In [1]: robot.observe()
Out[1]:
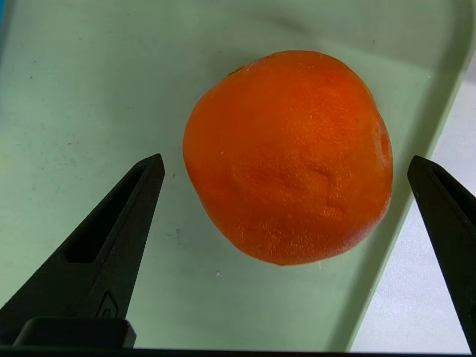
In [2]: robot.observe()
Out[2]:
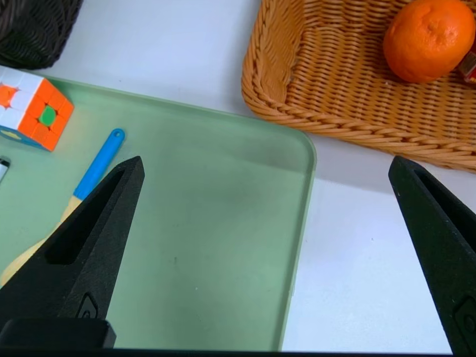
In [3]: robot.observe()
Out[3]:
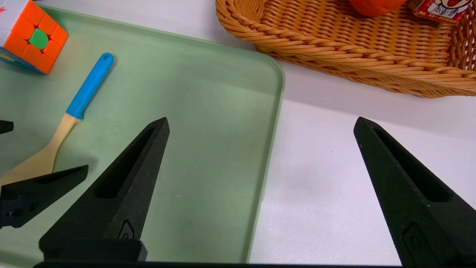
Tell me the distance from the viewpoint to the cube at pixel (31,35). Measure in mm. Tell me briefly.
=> Roughly 240 mm.
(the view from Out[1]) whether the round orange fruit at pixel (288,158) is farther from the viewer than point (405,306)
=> No.
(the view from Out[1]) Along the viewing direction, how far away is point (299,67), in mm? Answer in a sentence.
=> That's 94 mm.
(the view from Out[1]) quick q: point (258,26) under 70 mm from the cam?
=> No.
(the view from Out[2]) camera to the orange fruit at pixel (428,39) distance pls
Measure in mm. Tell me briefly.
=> 270 mm or so.
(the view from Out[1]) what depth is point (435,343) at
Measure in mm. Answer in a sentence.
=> The depth is 191 mm.
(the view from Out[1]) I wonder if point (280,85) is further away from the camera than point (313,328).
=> No.
